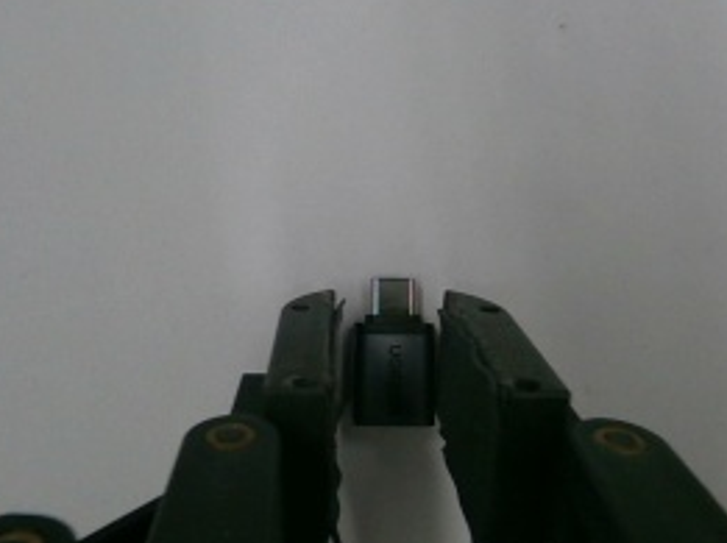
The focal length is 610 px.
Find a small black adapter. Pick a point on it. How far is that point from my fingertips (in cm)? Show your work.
Where the fingertips would meet: pixel (375, 330), depth ≈ 11.2 cm
Small black adapter: pixel (394, 368), depth ≈ 9.0 cm
Forward = object depth - fingertip depth = 9.0 - 11.2 = -2.2 cm
Right of the fingertips ≈ 0.1 cm
Down from the fingertips ≈ 0.5 cm
Distance = √(forward² + right² + down²) = √((-2.2)² + 0.1² + 0.5²) = 2.3 cm
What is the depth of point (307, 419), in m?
0.07
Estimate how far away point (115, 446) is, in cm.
11.3
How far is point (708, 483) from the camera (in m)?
0.11
